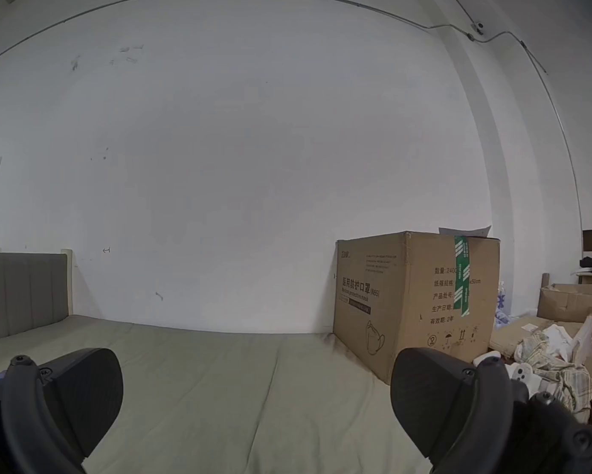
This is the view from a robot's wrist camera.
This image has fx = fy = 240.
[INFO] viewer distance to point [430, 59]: 1.686 m
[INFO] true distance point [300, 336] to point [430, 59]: 2.561 m
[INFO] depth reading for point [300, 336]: 1.164 m
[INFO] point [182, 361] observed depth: 0.726 m
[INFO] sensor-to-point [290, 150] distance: 1.296 m
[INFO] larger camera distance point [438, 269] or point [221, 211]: Point [221, 211]
